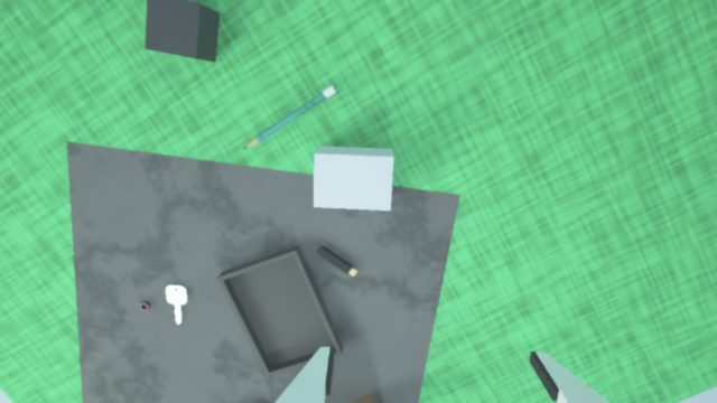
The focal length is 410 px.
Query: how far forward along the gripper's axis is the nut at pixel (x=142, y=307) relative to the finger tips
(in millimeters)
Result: 281 millimeters
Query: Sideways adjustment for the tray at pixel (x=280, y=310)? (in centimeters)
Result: left by 12.2 centimeters
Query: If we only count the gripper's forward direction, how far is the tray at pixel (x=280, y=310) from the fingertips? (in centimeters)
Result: 27.6 centimeters
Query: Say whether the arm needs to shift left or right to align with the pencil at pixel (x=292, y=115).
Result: left
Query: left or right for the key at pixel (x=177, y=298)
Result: left
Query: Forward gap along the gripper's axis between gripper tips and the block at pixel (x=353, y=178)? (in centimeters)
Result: 22.9 centimeters
